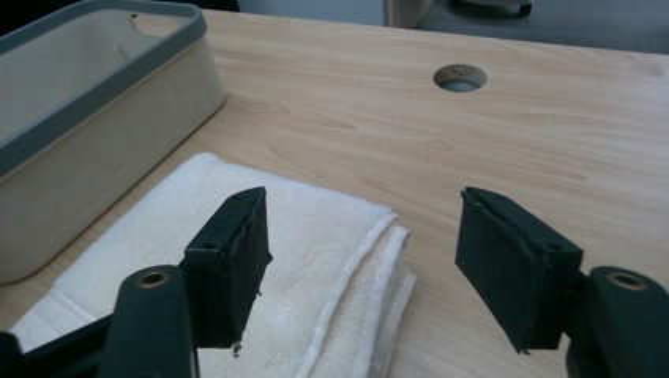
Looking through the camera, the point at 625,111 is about 27 cm away.
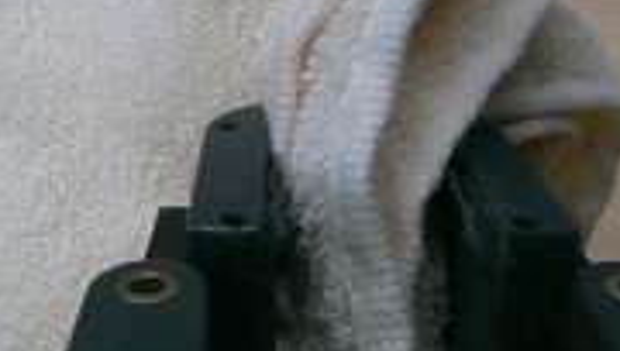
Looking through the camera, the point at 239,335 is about 8 cm away.
